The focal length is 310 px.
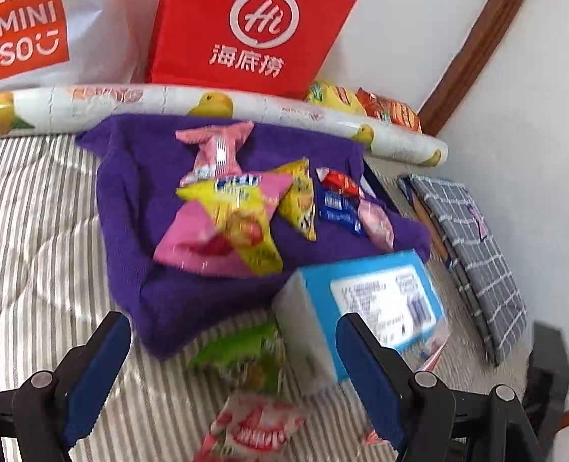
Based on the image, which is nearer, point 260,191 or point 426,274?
point 260,191

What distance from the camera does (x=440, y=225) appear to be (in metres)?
0.44

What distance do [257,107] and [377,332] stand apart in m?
0.28

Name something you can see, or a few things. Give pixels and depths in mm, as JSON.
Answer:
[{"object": "pale pink sweet", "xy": [376, 224], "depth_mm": 343}, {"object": "large pink-and-yellow bag", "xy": [228, 231], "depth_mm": 241}, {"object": "purple towel", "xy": [138, 236], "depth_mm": 215}, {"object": "pink twisted wrapper", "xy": [215, 146], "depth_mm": 268}, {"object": "small red packet", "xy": [337, 181], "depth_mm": 354}, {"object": "red paper bag", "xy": [254, 10], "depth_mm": 289}]

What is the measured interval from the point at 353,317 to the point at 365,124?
0.41 m

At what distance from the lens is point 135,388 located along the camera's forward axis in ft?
0.57

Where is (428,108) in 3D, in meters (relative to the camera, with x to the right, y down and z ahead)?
(0.400, -0.322, 0.726)

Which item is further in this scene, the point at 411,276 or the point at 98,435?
the point at 411,276

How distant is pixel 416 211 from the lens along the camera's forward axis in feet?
1.57

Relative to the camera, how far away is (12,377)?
0.13m

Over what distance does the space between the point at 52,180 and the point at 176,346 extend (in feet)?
0.65

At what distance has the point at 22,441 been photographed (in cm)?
3.6

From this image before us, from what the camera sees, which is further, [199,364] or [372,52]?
[372,52]

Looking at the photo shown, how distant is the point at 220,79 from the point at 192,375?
0.34 metres

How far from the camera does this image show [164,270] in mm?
224

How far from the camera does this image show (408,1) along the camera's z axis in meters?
0.46

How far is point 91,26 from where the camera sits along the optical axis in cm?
20.8

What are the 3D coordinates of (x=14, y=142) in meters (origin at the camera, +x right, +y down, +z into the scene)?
(-0.286, -0.100, 0.230)
